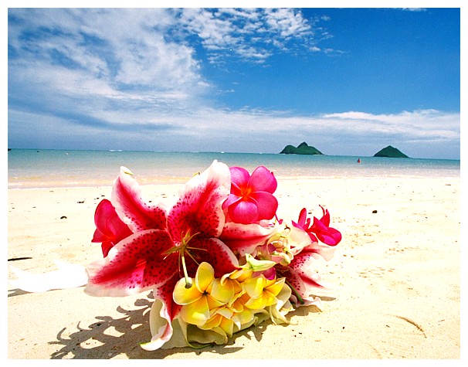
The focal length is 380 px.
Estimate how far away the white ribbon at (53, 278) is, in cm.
46.4
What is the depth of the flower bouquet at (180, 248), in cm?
39.1
